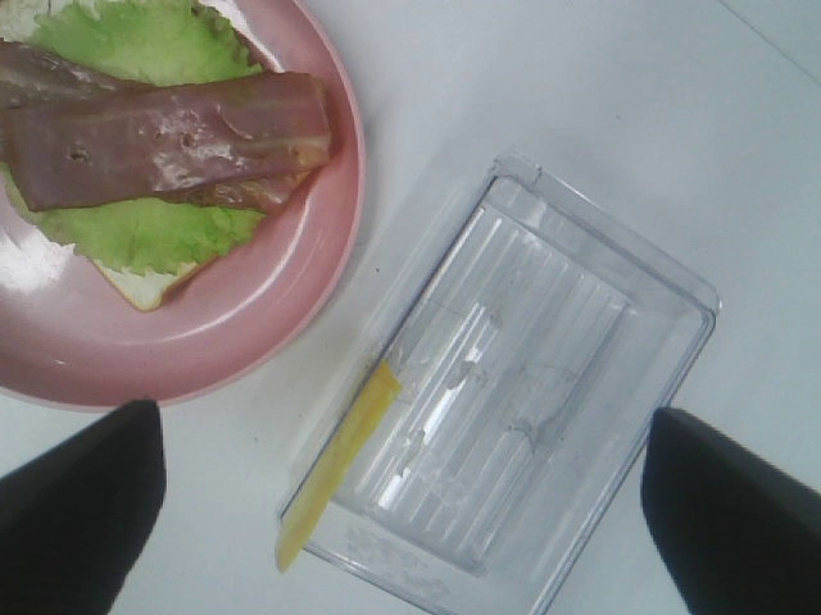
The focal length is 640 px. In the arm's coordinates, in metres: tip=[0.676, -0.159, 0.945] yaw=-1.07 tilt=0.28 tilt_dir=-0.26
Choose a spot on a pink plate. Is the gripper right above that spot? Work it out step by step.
Pink plate: at (78, 349)
Going straight down, the gripper lands at: (328, 292)
Gap right in the image ≈ -0.108 m
Gap up in the image ≈ -0.026 m
Image right, in the arm's axes = (cos(yaw), sin(yaw)) = (cos(-1.07), sin(-1.07)) = (0.480, -0.877)
Image up, in the arm's axes = (-sin(yaw), cos(yaw)) = (0.877, 0.480)
Move = gap right × image right + gap up × image up = -0.108 × (0.480, -0.877) + (-0.026) × (0.877, 0.480) = (-0.075, 0.082) m
New position = tip + move = (0.676, -0.159) + (-0.075, 0.082) = (0.601, -0.077) m
Length of the move = √((-0.075)² + 0.082²) = 0.111 m
Lined up (within 0.02 m)? 0.111 ≥ 0.02, so no
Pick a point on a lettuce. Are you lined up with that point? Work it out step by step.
Lettuce: at (158, 41)
Going straight down, the gripper lands at: (328, 292)
Gap right in the image ≈ -0.067 m
Gap up in the image ≈ 0.105 m
Image right, in the arm's axes = (cos(yaw), sin(yaw)) = (cos(-1.07), sin(-1.07)) = (0.480, -0.877)
Image up, in the arm's axes = (-sin(yaw), cos(yaw)) = (0.877, 0.480)
Move = gap right × image right + gap up × image up = -0.067 × (0.480, -0.877) + 0.105 × (0.877, 0.480) = (0.060, 0.109) m
New position = tip + move = (0.676, -0.159) + (0.060, 0.109) = (0.736, -0.050) m
Length of the move = √(0.060² + 0.109²) = 0.124 m
Lined up (within 0.02 m)? 0.124 ≥ 0.02, so no
